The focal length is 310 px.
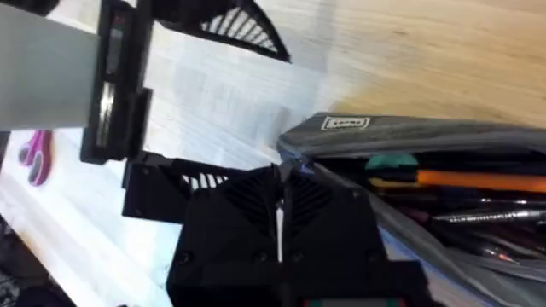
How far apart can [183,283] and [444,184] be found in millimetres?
196

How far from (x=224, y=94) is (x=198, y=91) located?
4.2 centimetres

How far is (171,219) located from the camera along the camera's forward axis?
0.724 ft

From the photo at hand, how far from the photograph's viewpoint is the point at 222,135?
1.225ft

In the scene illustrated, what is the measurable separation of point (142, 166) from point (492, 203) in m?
0.251

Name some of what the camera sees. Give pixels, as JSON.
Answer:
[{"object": "bag", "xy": [426, 137]}, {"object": "small white label", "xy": [345, 124]}]

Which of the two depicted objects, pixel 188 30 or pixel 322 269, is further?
pixel 188 30

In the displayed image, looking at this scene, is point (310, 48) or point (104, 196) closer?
point (310, 48)

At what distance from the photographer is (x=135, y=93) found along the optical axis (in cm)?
19.9

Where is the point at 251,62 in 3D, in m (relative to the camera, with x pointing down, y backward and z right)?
(-0.100, -0.360, -0.029)

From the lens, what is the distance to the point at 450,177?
0.726 ft

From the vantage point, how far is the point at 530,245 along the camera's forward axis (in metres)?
0.220

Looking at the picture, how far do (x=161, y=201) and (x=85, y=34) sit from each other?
0.114 m

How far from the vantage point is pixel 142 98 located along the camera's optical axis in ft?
0.743

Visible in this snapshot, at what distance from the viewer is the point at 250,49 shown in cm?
24.3

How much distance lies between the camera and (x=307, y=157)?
22.8 cm

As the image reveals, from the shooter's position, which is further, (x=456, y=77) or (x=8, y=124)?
(x=456, y=77)

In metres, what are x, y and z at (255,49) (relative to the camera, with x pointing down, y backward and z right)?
(-0.078, -0.242, -0.016)
